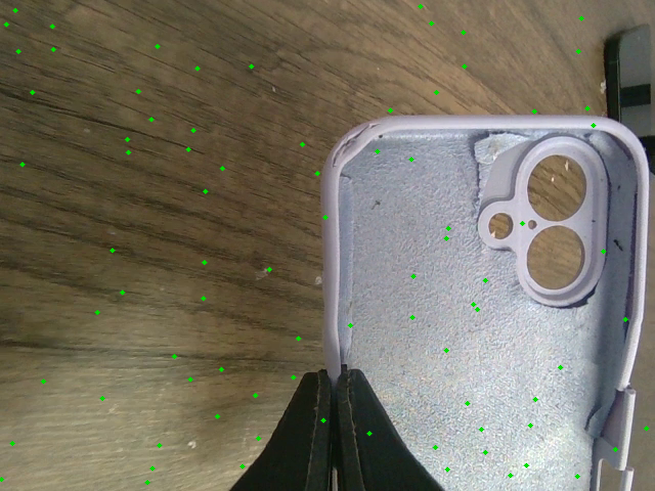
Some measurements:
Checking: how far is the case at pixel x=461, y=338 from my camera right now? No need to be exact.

About 0.10 m

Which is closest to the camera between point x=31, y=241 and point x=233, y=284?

Point x=31, y=241

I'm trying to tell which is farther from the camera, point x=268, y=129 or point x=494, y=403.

Point x=268, y=129

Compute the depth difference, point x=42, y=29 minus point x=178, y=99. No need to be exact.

About -0.02 m

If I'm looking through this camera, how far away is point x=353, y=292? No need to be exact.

About 0.10 m

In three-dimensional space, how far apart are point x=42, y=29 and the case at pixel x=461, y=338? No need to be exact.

About 0.13 m

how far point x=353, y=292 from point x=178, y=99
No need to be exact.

About 0.08 m

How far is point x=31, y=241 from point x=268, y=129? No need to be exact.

About 0.08 m

